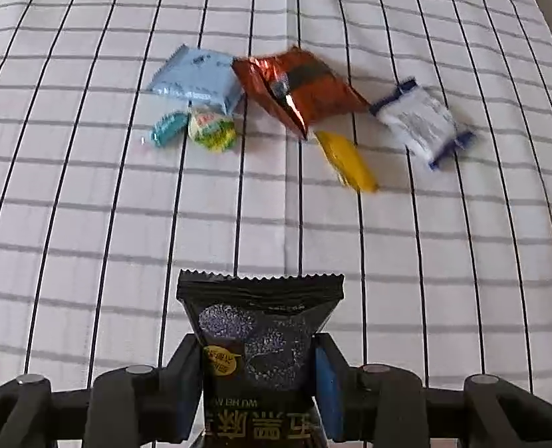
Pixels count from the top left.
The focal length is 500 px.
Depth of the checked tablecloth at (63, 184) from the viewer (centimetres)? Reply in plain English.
About 36.6 cm.

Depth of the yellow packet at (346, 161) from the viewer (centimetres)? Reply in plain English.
About 36.7 cm.

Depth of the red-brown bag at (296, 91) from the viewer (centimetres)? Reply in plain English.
About 36.2 cm.

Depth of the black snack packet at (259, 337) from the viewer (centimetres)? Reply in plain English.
About 12.3 cm.

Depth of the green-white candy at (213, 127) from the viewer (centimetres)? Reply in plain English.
About 38.5 cm.

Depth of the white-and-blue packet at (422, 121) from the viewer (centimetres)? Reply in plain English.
About 41.6 cm.

